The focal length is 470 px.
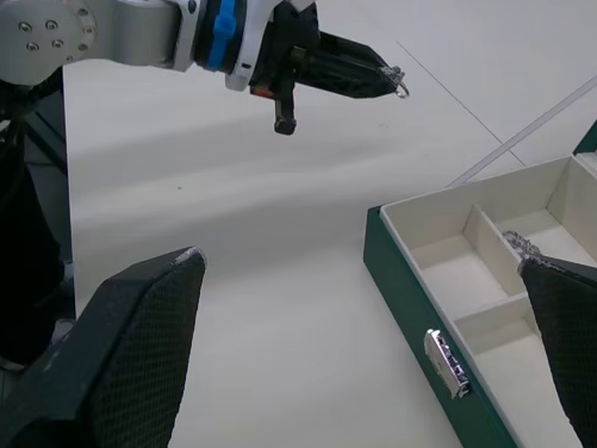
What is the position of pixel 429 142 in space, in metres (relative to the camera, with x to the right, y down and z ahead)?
(0.124, -0.077, 0.437)

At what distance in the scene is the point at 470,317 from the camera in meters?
0.272

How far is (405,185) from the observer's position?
0.399 metres

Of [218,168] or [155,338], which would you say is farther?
[218,168]

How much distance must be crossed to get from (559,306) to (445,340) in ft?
0.545

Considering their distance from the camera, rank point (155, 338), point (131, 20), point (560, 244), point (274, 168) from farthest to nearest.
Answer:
point (274, 168) → point (560, 244) → point (131, 20) → point (155, 338)

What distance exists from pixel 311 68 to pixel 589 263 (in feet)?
0.807

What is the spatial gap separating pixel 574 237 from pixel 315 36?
0.247 metres

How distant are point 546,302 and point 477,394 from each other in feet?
0.503

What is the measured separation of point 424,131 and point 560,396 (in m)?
0.390

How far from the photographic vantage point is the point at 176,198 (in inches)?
15.81

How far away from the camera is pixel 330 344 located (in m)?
0.304

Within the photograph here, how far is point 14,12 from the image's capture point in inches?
8.95

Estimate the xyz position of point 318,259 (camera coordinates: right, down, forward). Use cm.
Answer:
(1.5, 2.7, 35.1)

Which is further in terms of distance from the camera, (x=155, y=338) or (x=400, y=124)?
(x=400, y=124)

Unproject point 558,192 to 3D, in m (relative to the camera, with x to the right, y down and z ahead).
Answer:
(0.203, -0.025, 0.350)

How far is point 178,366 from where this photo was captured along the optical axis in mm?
85

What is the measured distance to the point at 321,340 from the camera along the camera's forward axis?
307mm

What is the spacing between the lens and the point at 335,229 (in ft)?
1.214

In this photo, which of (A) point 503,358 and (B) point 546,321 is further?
(A) point 503,358

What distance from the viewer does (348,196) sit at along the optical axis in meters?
0.394

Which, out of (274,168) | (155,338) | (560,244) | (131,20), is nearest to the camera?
(155,338)

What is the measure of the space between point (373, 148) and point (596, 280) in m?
0.368
